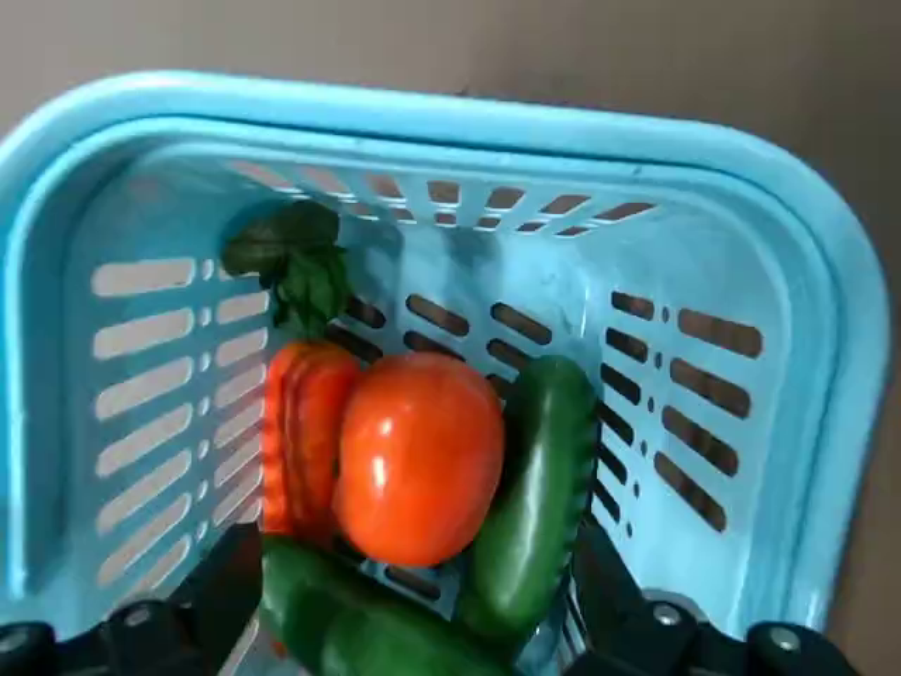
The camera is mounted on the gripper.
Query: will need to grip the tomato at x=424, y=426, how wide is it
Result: 0.065 meters
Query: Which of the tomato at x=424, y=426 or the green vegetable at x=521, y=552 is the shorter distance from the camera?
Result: Pretty sure it's the tomato.
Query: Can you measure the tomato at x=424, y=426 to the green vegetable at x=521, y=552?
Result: Roughly 0.081 meters in a straight line.
